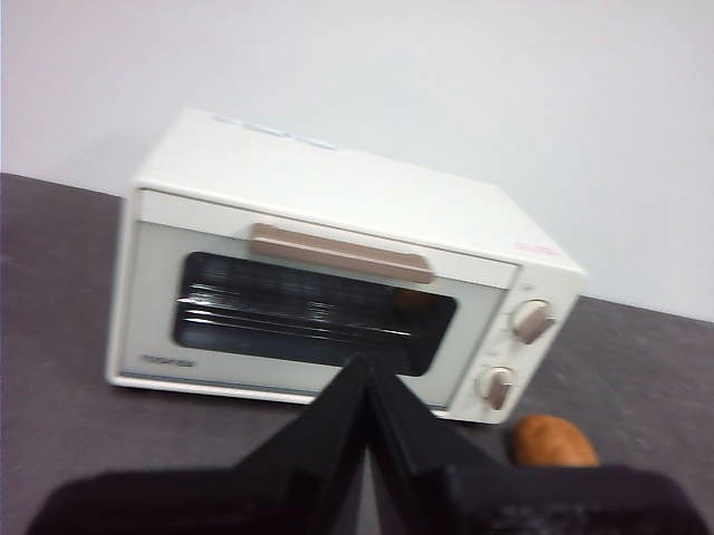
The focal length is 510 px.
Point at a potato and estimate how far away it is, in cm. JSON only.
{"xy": [553, 441], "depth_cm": 45.8}
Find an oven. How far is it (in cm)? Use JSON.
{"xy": [335, 280], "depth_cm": 39.2}
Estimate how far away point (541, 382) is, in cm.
63.3
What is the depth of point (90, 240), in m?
0.623
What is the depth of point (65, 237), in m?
0.614
